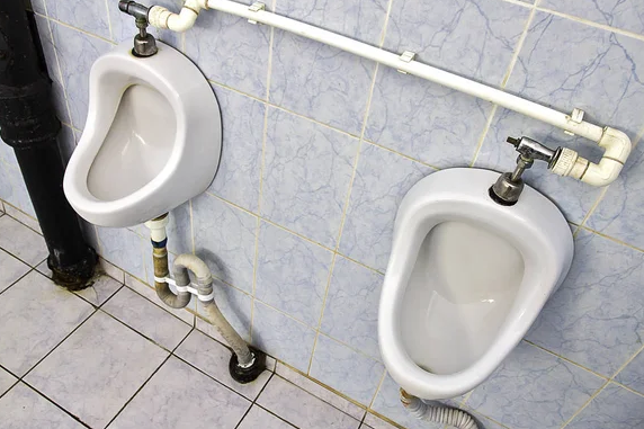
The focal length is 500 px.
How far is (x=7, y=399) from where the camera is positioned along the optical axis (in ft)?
5.02

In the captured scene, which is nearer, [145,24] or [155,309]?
[145,24]

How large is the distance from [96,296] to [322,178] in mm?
1157

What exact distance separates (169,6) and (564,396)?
1.27m

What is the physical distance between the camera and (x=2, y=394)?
154cm

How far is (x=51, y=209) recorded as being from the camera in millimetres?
1633

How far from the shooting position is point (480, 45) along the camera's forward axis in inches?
32.9

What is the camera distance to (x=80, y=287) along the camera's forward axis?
6.09ft

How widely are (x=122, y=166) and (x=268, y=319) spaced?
640 mm

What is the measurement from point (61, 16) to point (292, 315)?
102 cm

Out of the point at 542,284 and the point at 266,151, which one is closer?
the point at 542,284

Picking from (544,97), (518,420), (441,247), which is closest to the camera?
(544,97)

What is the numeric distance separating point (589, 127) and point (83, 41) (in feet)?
3.87

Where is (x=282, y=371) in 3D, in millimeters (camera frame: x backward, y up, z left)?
(-1695, -531, 136)

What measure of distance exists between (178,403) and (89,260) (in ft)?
2.13

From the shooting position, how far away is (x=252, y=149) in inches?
47.3

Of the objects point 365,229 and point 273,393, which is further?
point 273,393

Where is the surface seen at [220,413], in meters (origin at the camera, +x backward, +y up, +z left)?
(-1.58, -0.63, 0.32)

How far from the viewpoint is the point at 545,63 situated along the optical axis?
806mm

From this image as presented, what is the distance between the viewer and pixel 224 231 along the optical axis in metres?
1.44

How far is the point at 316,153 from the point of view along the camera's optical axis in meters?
1.12

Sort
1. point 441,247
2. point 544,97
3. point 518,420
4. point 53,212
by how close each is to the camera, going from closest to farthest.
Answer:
point 544,97 < point 441,247 < point 518,420 < point 53,212

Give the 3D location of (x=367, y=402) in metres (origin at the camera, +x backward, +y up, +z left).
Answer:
(-1.58, -0.59, -0.14)
